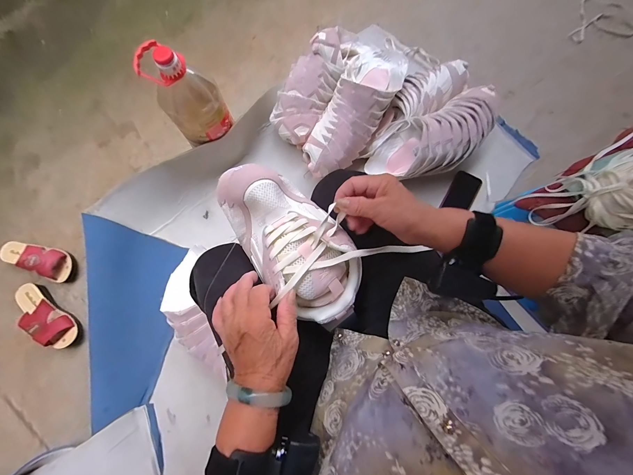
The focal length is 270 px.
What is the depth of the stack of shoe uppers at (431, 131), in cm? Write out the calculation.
Edge pixels: (364, 170), (497, 99)
Actual size across the view: about 43.9 cm
Size in the image = sqrt((497 - 364)^2 + (170 - 99)^2) = 151 px
Depth = focal length * actual size / size in the image = 270 * 43.9 / 151 = 78.5 cm
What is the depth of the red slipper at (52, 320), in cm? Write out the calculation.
Edge pixels: (18, 288), (74, 344)
Actual size across the view: about 22.2 cm
Size in the image = sqrt((74 - 18)^2 + (344 - 288)^2) = 79 px
Depth = focal length * actual size / size in the image = 270 * 22.2 / 79 = 75.9 cm
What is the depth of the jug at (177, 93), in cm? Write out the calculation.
Edge pixels: (144, 41), (221, 137)
Actual size across the view: about 30.9 cm
Size in the image = sqrt((221 - 144)^2 + (137 - 41)^2) = 123 px
Depth = focal length * actual size / size in the image = 270 * 30.9 / 123 = 67.8 cm
